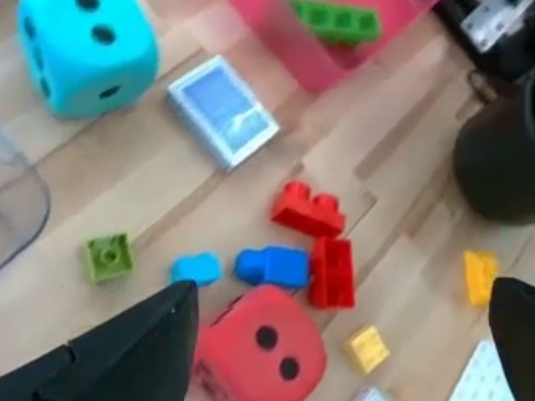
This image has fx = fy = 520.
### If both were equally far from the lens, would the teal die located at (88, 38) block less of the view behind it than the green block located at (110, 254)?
No

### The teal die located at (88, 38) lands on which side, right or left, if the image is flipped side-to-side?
Right

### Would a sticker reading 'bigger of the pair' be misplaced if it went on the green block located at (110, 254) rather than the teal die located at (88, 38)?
Yes

